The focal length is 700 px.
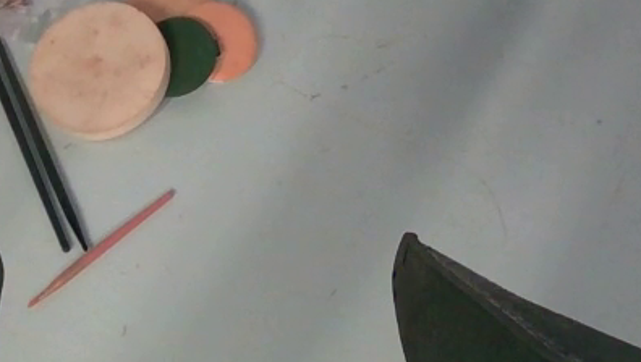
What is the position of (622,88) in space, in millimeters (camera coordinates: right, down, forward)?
(187, -59, 478)

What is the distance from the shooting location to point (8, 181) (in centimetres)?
39.4

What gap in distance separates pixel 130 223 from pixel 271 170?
0.295 ft

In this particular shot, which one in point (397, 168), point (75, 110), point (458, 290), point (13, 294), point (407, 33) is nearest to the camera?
point (458, 290)

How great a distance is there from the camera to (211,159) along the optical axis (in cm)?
41.9

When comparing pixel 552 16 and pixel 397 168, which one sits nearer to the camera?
pixel 397 168

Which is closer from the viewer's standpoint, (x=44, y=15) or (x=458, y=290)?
(x=458, y=290)

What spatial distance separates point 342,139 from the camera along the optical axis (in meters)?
0.436

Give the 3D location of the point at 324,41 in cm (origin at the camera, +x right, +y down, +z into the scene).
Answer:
(0.1, -9.1, 46.2)

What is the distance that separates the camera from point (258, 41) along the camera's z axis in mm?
456

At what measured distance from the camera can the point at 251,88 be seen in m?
0.442

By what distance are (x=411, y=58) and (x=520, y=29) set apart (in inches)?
3.05

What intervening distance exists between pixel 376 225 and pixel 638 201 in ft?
0.516

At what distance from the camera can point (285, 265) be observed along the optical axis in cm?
40.0

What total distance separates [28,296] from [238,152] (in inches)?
5.87

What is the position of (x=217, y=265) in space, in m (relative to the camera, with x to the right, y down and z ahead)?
(-0.059, 0.048, 0.394)

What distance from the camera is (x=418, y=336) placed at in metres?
0.138

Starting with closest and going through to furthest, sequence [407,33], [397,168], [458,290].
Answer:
1. [458,290]
2. [397,168]
3. [407,33]

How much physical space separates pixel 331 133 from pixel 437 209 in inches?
3.05

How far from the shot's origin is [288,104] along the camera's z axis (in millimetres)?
440

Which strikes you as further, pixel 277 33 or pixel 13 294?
pixel 277 33

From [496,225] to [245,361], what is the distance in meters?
0.166

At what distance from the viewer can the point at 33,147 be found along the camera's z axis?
1.327 feet
